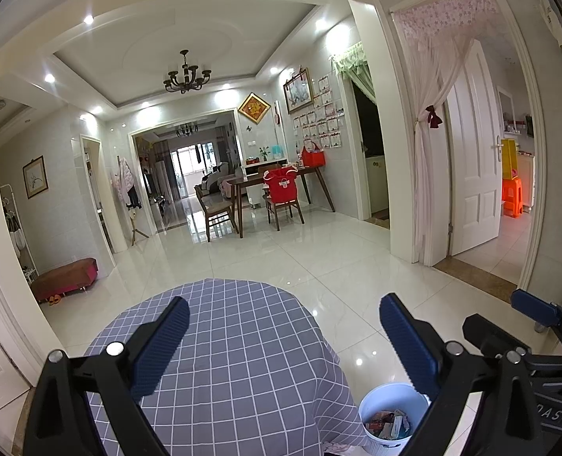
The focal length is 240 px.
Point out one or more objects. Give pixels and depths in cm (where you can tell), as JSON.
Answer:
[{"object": "grey checked cloth", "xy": [234, 361], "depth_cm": 37.9}, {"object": "low red bench", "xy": [65, 278]}, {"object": "white trash bin", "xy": [390, 423], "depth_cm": 59.2}, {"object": "open white door", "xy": [474, 156], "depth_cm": 143.8}]

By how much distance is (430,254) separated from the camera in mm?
1630

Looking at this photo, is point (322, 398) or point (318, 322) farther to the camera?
point (318, 322)

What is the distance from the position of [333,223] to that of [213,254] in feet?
4.997

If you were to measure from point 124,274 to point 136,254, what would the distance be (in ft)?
2.421

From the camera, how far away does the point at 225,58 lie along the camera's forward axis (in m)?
2.881

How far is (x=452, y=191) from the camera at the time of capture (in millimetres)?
1525

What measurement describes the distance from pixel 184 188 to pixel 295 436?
5329 mm

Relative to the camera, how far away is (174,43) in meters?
2.049

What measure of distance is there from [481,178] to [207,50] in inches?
136.35

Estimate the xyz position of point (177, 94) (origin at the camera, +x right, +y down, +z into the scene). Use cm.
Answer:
(-184.2, -237.7, 357.8)

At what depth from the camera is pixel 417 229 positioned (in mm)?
1628

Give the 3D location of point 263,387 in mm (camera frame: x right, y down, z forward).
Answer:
(-27, 247, 317)

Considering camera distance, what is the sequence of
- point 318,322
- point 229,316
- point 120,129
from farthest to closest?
1. point 120,129
2. point 318,322
3. point 229,316

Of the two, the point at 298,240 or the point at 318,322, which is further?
the point at 298,240

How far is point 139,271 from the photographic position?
8.651 ft

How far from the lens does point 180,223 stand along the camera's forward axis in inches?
178.79

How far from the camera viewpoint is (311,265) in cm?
208.2
